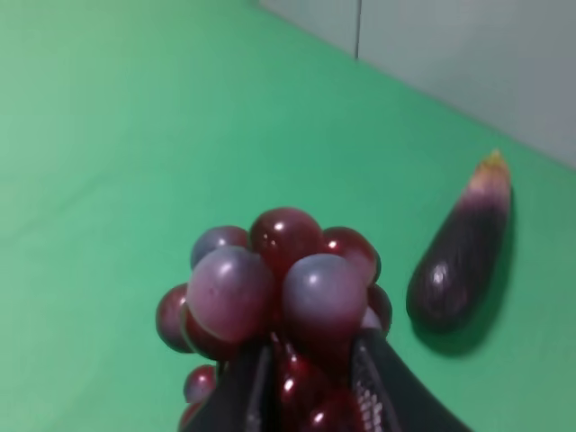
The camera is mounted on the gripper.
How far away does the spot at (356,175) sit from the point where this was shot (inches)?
17.3 inches

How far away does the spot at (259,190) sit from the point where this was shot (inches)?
17.1 inches

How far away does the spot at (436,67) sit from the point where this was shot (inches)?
18.3 inches

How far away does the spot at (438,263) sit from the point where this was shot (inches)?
13.4 inches

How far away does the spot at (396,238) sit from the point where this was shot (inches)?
15.9 inches

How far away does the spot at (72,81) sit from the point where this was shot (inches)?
20.4 inches

